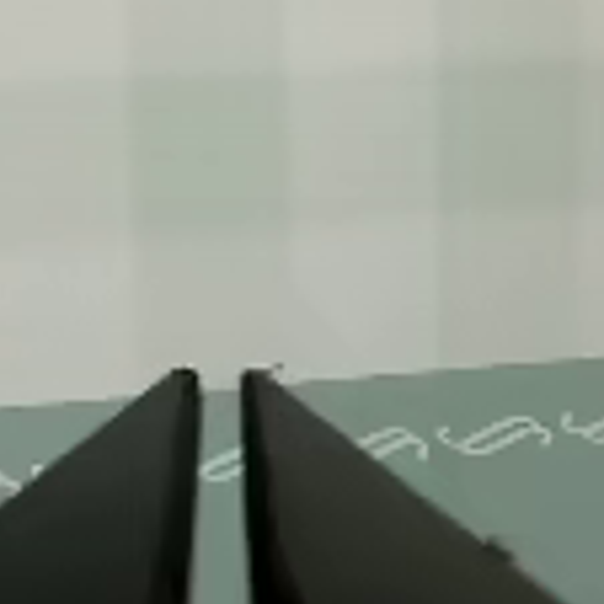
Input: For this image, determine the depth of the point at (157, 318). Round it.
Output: The point at (157, 318) sits about 31 cm away.
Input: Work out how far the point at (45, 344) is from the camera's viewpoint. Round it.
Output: Somewhere near 30 cm.
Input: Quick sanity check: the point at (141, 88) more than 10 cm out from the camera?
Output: yes
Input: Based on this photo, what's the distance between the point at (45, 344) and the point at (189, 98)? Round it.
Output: Close to 7 cm.
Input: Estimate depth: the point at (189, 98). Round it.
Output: Looks like 30 cm.
